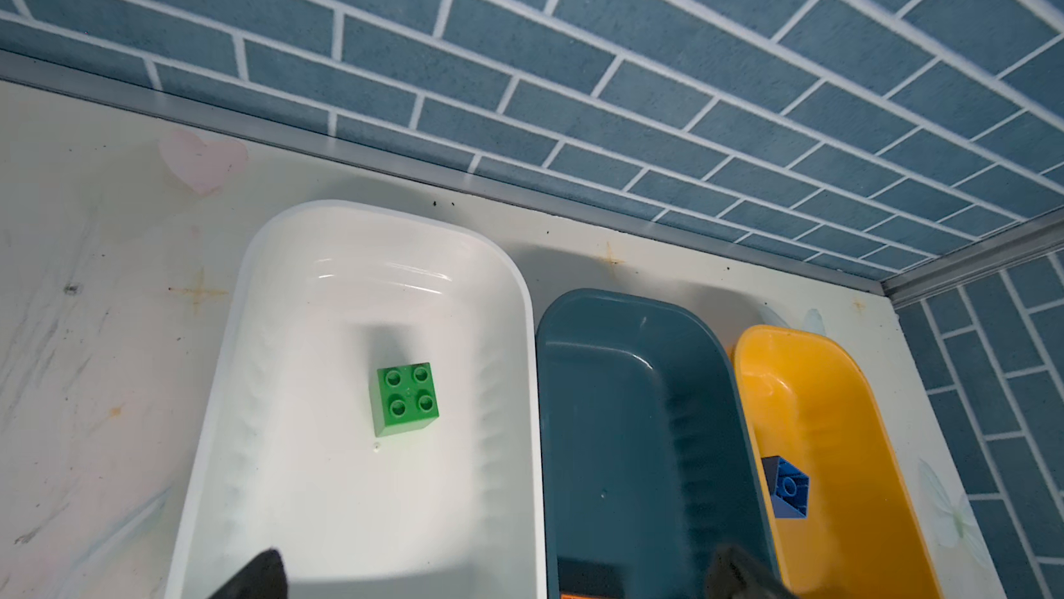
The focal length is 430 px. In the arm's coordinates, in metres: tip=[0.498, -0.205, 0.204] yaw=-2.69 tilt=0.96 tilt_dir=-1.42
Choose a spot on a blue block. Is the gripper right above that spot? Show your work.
Blue block: pixel (787, 479)
Going straight down, the gripper lands at: (363, 547)
Offset right in the picture ≈ 0.308 m
Offset up in the picture ≈ 0.039 m
Picture right, in the arm's axes = (cos(yaw), sin(yaw)) = (cos(-2.69), sin(-2.69)) = (-0.900, -0.436)
Picture up, in the arm's axes = (-sin(yaw), cos(yaw)) = (0.436, -0.900)
Move = offset right · picture right + offset up · picture up = 0.308 · (-0.900, -0.436) + 0.039 · (0.436, -0.900) = (-0.260, -0.169) m
Target = tip + move = (0.498, -0.205) + (-0.260, -0.169) = (0.238, -0.374) m
Distance to move = √((-0.260)² + (-0.169)²) = 0.310 m
Lined up (within 0.02 m)? 0.310 ≥ 0.02, so no
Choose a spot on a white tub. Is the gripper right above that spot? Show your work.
White tub: pixel (402, 522)
Going straight down, the gripper lands at: (363, 547)
Offset right in the picture ≈ 0.021 m
Offset up in the picture ≈ 0.012 m
Picture right, in the arm's axes = (cos(yaw), sin(yaw)) = (cos(-2.69), sin(-2.69)) = (-0.900, -0.436)
Picture up, in the arm's axes = (-sin(yaw), cos(yaw)) = (0.436, -0.900)
Move = offset right · picture right + offset up · picture up = 0.021 · (-0.900, -0.436) + 0.012 · (0.436, -0.900) = (-0.014, -0.020) m
Target = tip + move = (0.498, -0.205) + (-0.014, -0.020) = (0.484, -0.225) m
Distance to move = √((-0.014)² + (-0.020)²) = 0.024 m
Lined up (within 0.02 m)? 0.024 ≥ 0.02, so no
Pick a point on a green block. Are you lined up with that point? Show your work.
Green block: pixel (406, 410)
Going straight down, the gripper lands at: (363, 547)
Offset right in the picture ≈ 0.009 m
Offset up in the picture ≈ 0.065 m
Picture right, in the arm's axes = (cos(yaw), sin(yaw)) = (cos(-2.69), sin(-2.69)) = (-0.900, -0.436)
Picture up, in the arm's axes = (-sin(yaw), cos(yaw)) = (0.436, -0.900)
Move = offset right · picture right + offset up · picture up = 0.009 · (-0.900, -0.436) + 0.065 · (0.436, -0.900) = (0.020, -0.062) m
Target = tip + move = (0.498, -0.205) + (0.020, -0.062) = (0.518, -0.267) m
Distance to move = √(0.020² + (-0.062)²) = 0.065 m
Lined up (within 0.02 m)? 0.065 ≥ 0.02, so no
